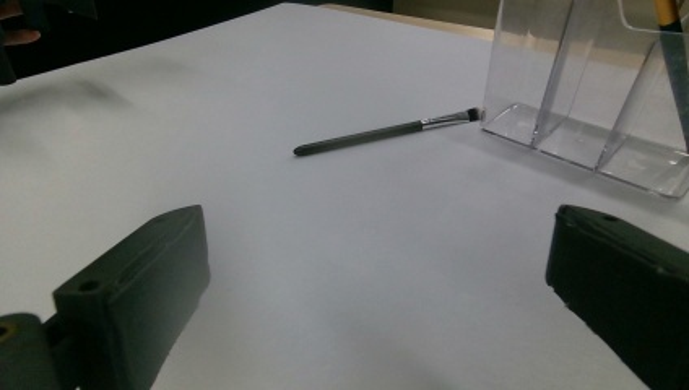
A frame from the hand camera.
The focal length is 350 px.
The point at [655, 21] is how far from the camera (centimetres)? 17.1cm.
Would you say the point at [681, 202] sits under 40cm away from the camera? Yes.
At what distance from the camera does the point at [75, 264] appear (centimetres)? 20.6cm.
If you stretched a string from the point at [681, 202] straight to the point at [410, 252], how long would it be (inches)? 6.1in.
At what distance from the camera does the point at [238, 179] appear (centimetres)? 25.3cm.
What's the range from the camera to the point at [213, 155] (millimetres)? 282mm.
